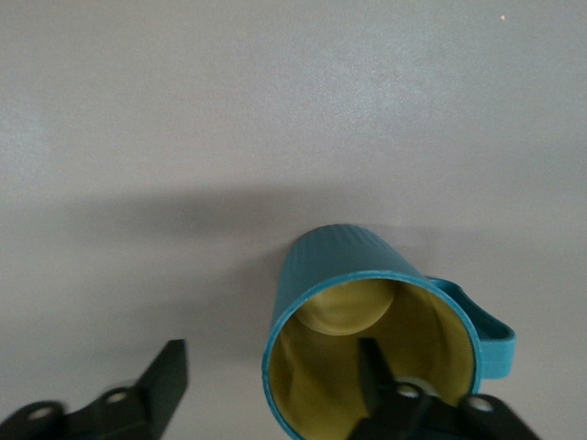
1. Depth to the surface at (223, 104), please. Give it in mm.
199 mm
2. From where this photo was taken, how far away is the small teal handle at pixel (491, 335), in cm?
14.8 cm
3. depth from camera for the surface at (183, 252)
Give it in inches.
8.6 in
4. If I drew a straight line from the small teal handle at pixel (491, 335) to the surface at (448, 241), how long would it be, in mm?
76 mm
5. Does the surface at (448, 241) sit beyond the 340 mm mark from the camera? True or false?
false
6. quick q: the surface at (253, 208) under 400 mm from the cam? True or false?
true
